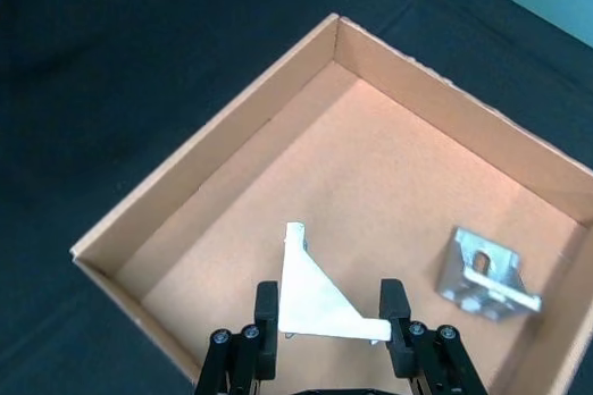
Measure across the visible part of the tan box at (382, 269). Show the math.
Physical span ≈ 20.2 cm
Edges: (184, 144), (568, 386)
Apparent span = √((568 - 184)² + (386 - 144)²) = 454 px
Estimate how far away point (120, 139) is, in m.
0.275
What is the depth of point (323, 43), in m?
0.281
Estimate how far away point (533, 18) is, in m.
0.337
